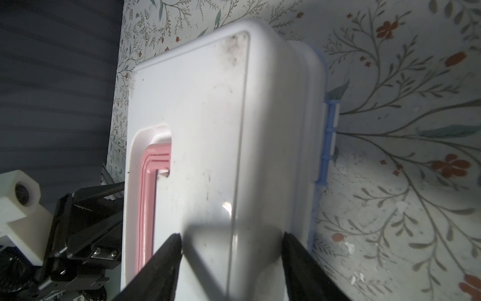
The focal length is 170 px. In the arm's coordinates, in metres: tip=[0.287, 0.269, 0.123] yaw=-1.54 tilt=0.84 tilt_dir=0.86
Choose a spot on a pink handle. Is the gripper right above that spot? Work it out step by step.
Pink handle: pixel (156, 157)
Spot straight below the gripper: (230, 243)
Offset right in the image ~ -0.051 m
Offset up in the image ~ 0.045 m
Image right, in the arm's axes = (cos(yaw), sin(yaw)) = (cos(-1.54), sin(-1.54)) = (0.031, -1.000)
Image up, in the arm's axes = (-sin(yaw), cos(yaw)) = (1.000, 0.031)
Move = offset right * image right + offset up * image up = -0.051 * (0.031, -1.000) + 0.045 * (1.000, 0.031) = (0.043, 0.052) m
Target = tip + move = (0.287, 0.269) + (0.043, 0.052) = (0.330, 0.321) m
Distance to move = sqrt(0.043**2 + 0.052**2) = 0.067 m
Lined up (within 0.02 m)? 0.067 >= 0.02, so no
